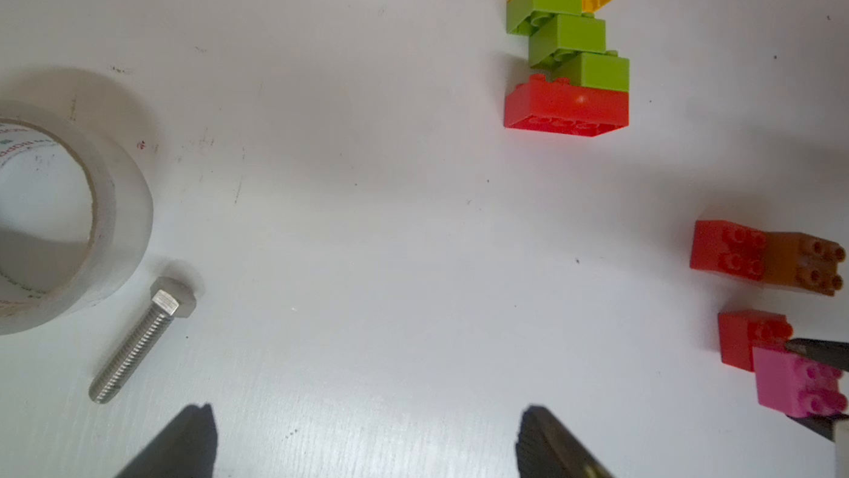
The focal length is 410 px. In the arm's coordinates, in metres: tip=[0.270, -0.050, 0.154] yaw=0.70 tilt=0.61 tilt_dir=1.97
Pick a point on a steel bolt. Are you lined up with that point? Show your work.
Steel bolt: at (142, 338)
Where the gripper would land if it went straight down: (317, 317)
Error right in the picture ≈ -0.090 m
Error up in the picture ≈ -0.005 m
Picture right, in the arm's axes = (cos(yaw), sin(yaw)) = (cos(0.70), sin(0.70)) = (0.765, 0.644)
Picture up, in the arm's axes = (-sin(yaw), cos(yaw)) = (-0.644, 0.765)
Move = error right × picture right + error up × picture up = -0.090 × (0.765, 0.644) + (-0.005) × (-0.644, 0.765) = (-0.066, -0.062) m
Goal = tip + move = (0.270, -0.050) + (-0.066, -0.062) = (0.204, -0.112) m
Length of the move = √((-0.066)² + (-0.062)²) = 0.091 m
Lined up (within 0.02 m)? 0.091 ≥ 0.02, so no
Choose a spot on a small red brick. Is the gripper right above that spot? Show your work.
Small red brick: at (744, 338)
Where the gripper would land if it went straight down: (317, 317)
Error right in the picture ≈ 0.272 m
Error up in the picture ≈ -0.017 m
Picture right, in the arm's axes = (cos(yaw), sin(yaw)) = (cos(0.70), sin(0.70)) = (0.765, 0.644)
Picture up, in the arm's axes = (-sin(yaw), cos(yaw)) = (-0.644, 0.765)
Move = error right × picture right + error up × picture up = 0.272 × (0.765, 0.644) + (-0.017) × (-0.644, 0.765) = (0.219, 0.162) m
Goal = tip + move = (0.270, -0.050) + (0.219, 0.162) = (0.489, 0.112) m
Length of the move = √(0.219² + 0.162²) = 0.272 m
Lined up (within 0.02 m)? 0.272 ≥ 0.02, so no
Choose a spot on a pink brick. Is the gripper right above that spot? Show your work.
Pink brick: at (795, 379)
Where the gripper would land if it went straight down: (317, 317)
Error right in the picture ≈ 0.267 m
Error up in the picture ≈ -0.033 m
Picture right, in the arm's axes = (cos(yaw), sin(yaw)) = (cos(0.70), sin(0.70)) = (0.765, 0.644)
Picture up, in the arm's axes = (-sin(yaw), cos(yaw)) = (-0.644, 0.765)
Move = error right × picture right + error up × picture up = 0.267 × (0.765, 0.644) + (-0.033) × (-0.644, 0.765) = (0.226, 0.147) m
Goal = tip + move = (0.270, -0.050) + (0.226, 0.147) = (0.496, 0.097) m
Length of the move = √(0.226² + 0.147²) = 0.270 m
Lined up (within 0.02 m)? 0.270 ≥ 0.02, so no
